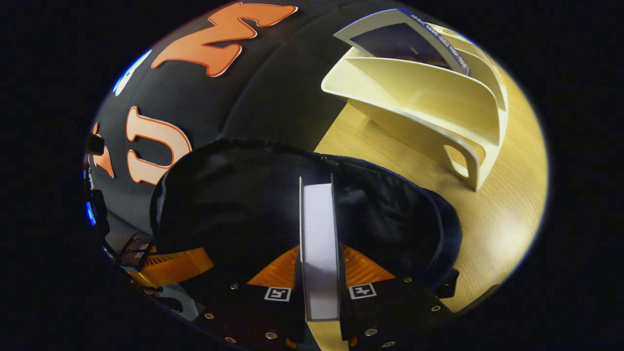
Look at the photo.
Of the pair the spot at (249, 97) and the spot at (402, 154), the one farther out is the spot at (249, 97).
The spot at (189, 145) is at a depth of 31.0cm.
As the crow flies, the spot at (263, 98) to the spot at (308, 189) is 32.3cm.
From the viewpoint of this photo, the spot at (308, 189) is 15.5cm away.
